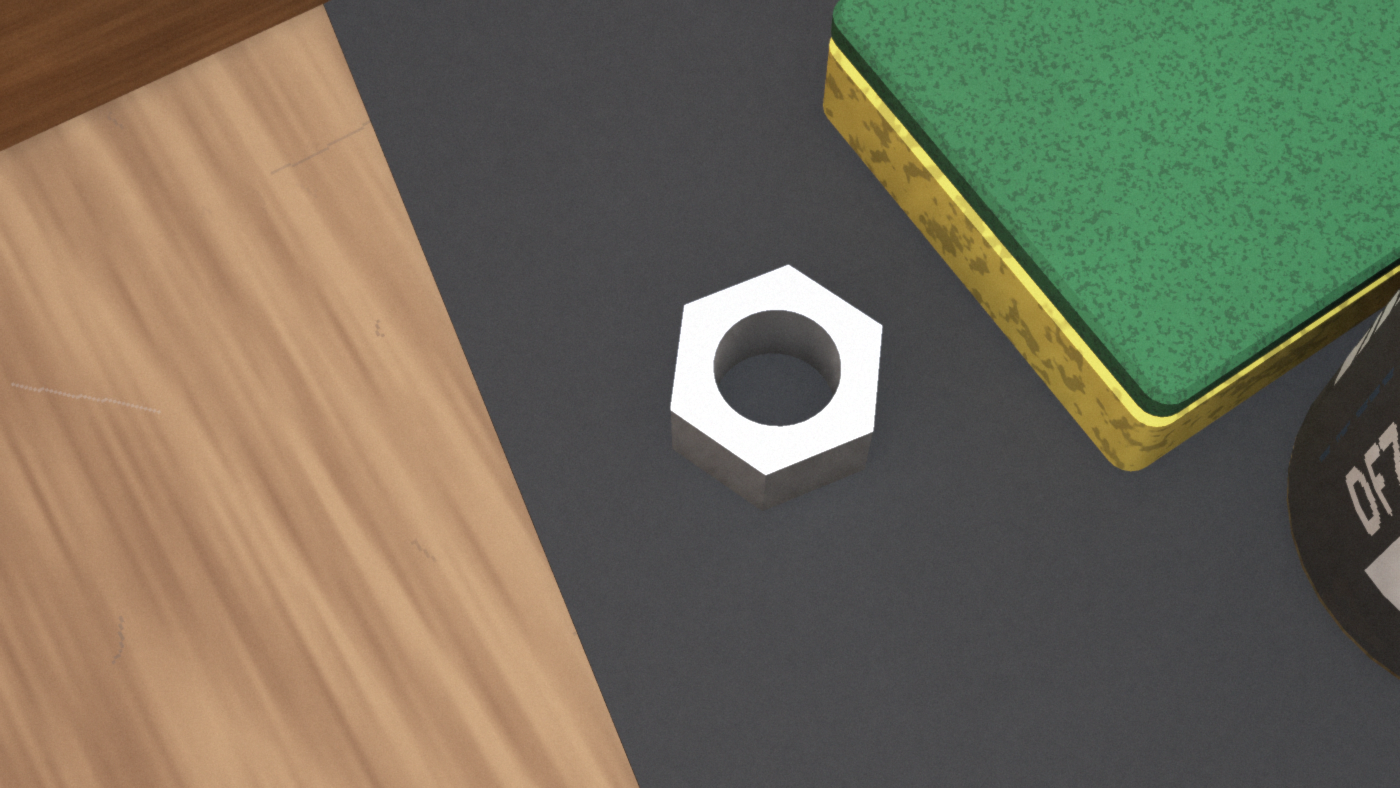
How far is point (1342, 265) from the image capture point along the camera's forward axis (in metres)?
0.231

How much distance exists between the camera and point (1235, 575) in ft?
0.791

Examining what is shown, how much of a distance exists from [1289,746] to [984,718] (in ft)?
0.124

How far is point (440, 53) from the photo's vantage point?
0.897 ft

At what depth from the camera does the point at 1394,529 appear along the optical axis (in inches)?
8.27

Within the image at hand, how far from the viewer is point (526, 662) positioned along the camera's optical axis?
239 millimetres

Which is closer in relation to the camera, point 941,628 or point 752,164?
point 941,628

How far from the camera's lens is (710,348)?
23.9 centimetres

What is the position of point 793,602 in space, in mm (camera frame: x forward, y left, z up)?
(240, -12, -27)

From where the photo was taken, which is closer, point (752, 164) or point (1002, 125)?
point (1002, 125)

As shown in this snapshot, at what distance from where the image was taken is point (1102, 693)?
0.235m

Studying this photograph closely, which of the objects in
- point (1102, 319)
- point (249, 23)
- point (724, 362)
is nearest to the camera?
point (1102, 319)

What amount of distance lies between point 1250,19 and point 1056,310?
4.8 centimetres

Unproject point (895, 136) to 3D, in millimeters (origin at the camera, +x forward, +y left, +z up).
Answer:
(249, -26, 34)

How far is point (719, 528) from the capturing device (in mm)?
244

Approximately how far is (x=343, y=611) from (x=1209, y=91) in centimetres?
13.1

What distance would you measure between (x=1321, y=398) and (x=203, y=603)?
0.479 feet
